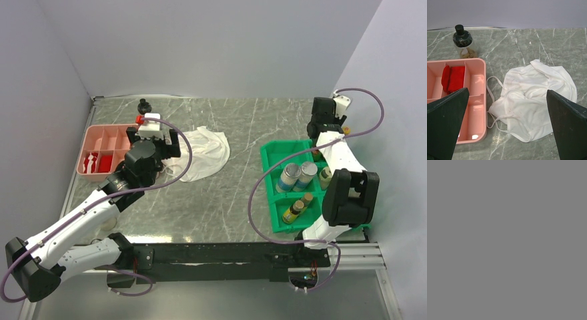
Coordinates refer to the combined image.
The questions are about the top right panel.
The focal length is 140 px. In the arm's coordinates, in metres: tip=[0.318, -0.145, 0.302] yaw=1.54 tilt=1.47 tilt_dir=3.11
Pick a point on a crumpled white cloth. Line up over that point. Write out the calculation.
Crumpled white cloth: pixel (536, 96)
Going straight down, the gripper lands at: (504, 138)
Gap right in the picture ≈ 0.093 m
Gap up in the picture ≈ 0.121 m
Picture right, in the arm's axes = (cos(yaw), sin(yaw)) = (cos(1.54), sin(1.54)) = (0.031, 1.000)
Picture up, in the arm's axes = (-sin(yaw), cos(yaw)) = (-1.000, 0.031)
Move = gap right * picture right + gap up * picture up = 0.093 * (0.031, 1.000) + 0.121 * (-1.000, 0.031) = (-0.118, 0.097) m
Target = tip + move = (0.318, -0.145) + (-0.118, 0.097) = (0.200, -0.048) m
Length of the move = sqrt((-0.118)^2 + 0.097^2) = 0.153 m
Lined up before the move (within 0.02 m)? 0.153 >= 0.02, so no
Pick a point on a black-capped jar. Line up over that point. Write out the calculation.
Black-capped jar: pixel (463, 41)
Going straight down, the gripper lands at: (504, 138)
Gap right in the picture ≈ -0.143 m
Gap up in the picture ≈ 0.258 m
Picture right, in the arm's axes = (cos(yaw), sin(yaw)) = (cos(1.54), sin(1.54)) = (0.031, 1.000)
Picture up, in the arm's axes = (-sin(yaw), cos(yaw)) = (-1.000, 0.031)
Move = gap right * picture right + gap up * picture up = -0.143 * (0.031, 1.000) + 0.258 * (-1.000, 0.031) = (-0.262, -0.135) m
Target = tip + move = (0.318, -0.145) + (-0.262, -0.135) = (0.056, -0.280) m
Length of the move = sqrt((-0.262)^2 + (-0.135)^2) = 0.295 m
Lined up before the move (within 0.02 m)? 0.295 >= 0.02, so no
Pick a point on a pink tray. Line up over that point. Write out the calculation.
Pink tray: pixel (477, 96)
Going straight down, the gripper lands at: (504, 138)
Gap right in the picture ≈ -0.081 m
Gap up in the picture ≈ 0.095 m
Picture right, in the arm's axes = (cos(yaw), sin(yaw)) = (cos(1.54), sin(1.54)) = (0.031, 1.000)
Picture up, in the arm's axes = (-sin(yaw), cos(yaw)) = (-1.000, 0.031)
Move = gap right * picture right + gap up * picture up = -0.081 * (0.031, 1.000) + 0.095 * (-1.000, 0.031) = (-0.098, -0.078) m
Target = tip + move = (0.318, -0.145) + (-0.098, -0.078) = (0.220, -0.223) m
Length of the move = sqrt((-0.098)^2 + (-0.078)^2) = 0.125 m
Lined up before the move (within 0.02 m)? 0.125 >= 0.02, so no
